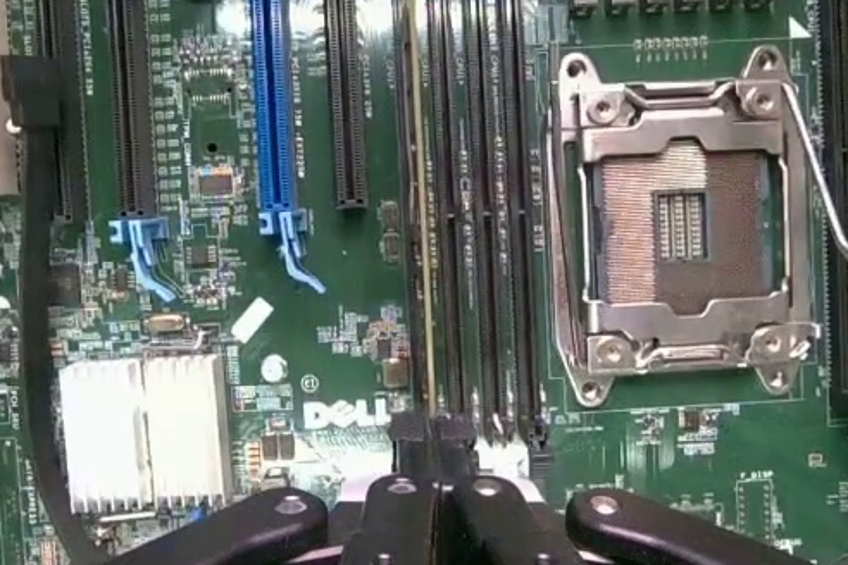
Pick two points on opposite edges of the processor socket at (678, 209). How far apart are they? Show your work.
True span ≈ 8.4 cm
Edges: (671, 83), (689, 371)
Span in the image = √((689 - 671)² + (371 - 83)²) = 289 px
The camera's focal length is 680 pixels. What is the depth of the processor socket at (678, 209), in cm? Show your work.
Distance from the camera = focal length × true span / span in the image = 680 × 8.4 / 289 = 19.8 cm
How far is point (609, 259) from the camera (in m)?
0.197
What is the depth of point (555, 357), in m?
0.200
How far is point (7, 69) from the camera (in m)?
0.170
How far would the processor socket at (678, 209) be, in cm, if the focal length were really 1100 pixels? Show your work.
Distance from the camera = focal length × true span / span in the image = 1100 × 8.4 / 289 = 32.0 cm
